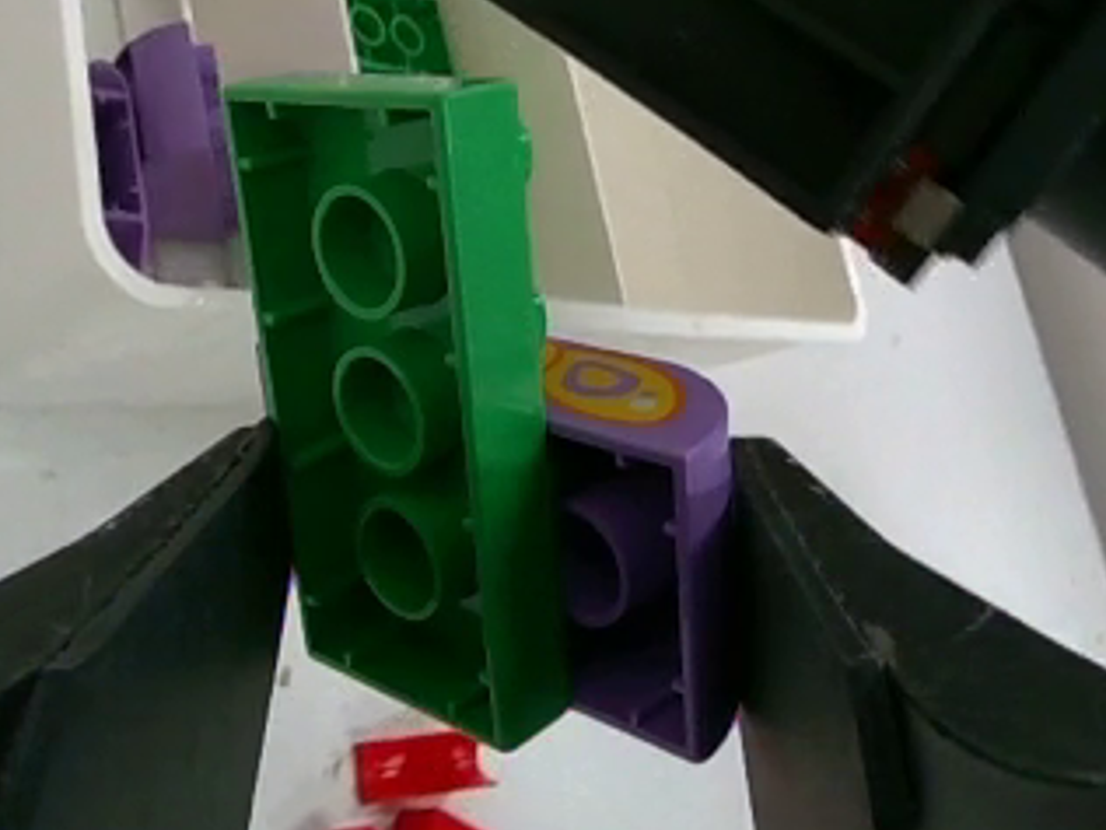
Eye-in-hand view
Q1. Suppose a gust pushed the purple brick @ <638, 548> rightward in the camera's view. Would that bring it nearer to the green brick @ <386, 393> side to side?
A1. No.

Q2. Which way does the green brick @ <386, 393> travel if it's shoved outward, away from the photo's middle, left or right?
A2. Left.

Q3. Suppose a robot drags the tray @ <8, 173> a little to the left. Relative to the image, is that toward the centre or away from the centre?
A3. Away from the centre.

